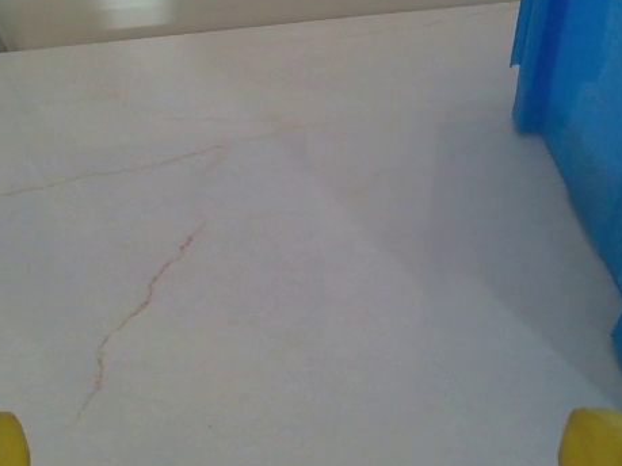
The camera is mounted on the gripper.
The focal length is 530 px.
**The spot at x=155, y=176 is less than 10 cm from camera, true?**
No.

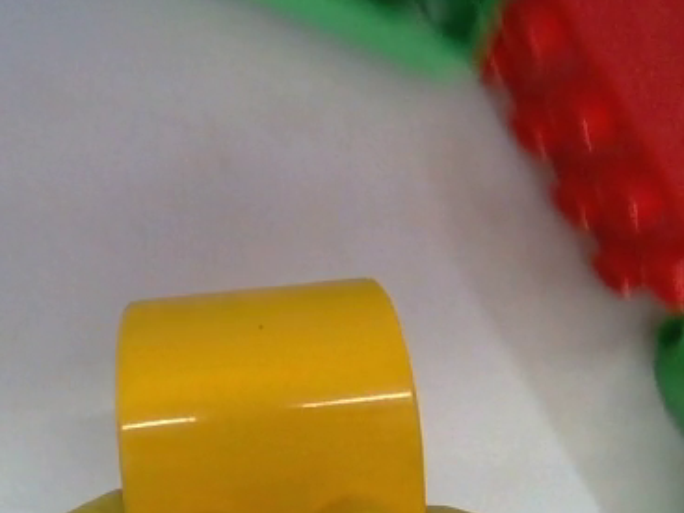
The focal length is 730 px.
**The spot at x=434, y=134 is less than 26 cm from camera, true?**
Yes.

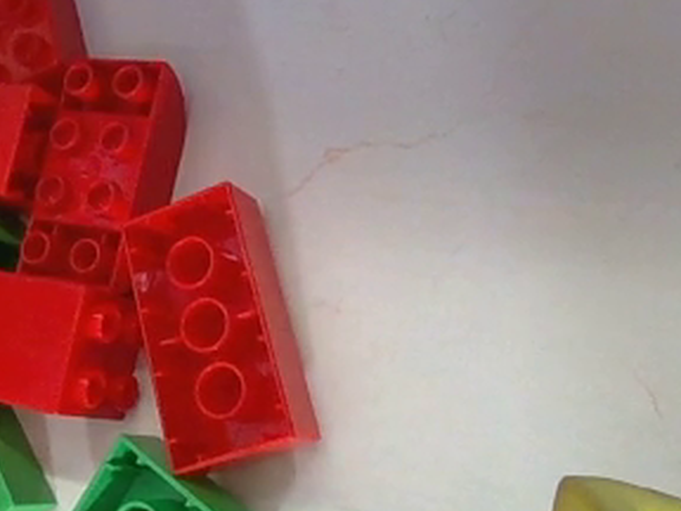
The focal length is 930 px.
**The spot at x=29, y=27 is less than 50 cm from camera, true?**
Yes.

